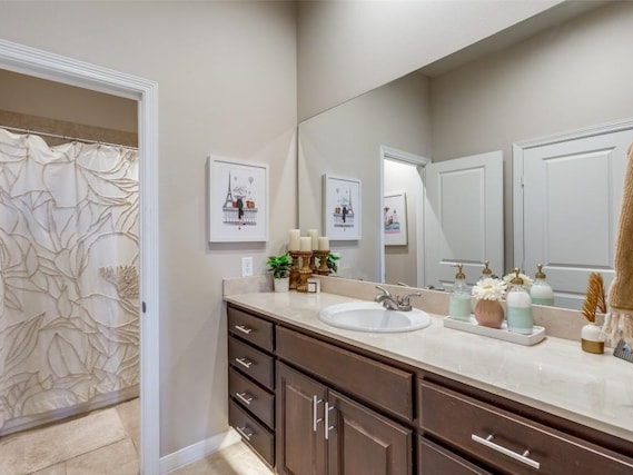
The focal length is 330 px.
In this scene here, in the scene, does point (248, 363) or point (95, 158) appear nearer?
point (248, 363)

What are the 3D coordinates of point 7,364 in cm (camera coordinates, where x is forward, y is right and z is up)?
(202, -197, -81)

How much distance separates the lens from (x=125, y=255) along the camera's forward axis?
2.49m

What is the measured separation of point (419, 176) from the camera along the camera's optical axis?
1.68 metres

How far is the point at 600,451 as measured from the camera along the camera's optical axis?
0.68m

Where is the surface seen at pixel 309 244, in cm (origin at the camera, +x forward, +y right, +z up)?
(211, -5, -4)

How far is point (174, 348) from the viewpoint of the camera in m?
1.77

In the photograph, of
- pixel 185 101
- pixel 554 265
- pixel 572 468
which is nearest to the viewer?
pixel 572 468

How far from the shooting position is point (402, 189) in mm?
1770

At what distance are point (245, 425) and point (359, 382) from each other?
98 centimetres

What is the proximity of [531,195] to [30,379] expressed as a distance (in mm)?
3028

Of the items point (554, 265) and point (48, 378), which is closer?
point (554, 265)

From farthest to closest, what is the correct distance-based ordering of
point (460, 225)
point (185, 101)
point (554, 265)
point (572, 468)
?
point (185, 101) → point (460, 225) → point (554, 265) → point (572, 468)

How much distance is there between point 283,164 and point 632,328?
6.18ft

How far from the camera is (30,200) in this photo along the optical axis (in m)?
2.13

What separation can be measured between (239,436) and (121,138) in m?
2.51

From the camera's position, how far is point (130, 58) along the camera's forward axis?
64.9 inches

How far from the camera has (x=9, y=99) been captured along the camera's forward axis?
7.60 feet

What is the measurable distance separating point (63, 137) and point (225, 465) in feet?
8.00

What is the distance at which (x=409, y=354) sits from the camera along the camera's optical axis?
3.31 ft

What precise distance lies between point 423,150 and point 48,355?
106 inches

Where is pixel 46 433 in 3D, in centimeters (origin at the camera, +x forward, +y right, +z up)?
(207, -175, -127)

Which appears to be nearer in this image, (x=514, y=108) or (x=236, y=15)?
(x=514, y=108)
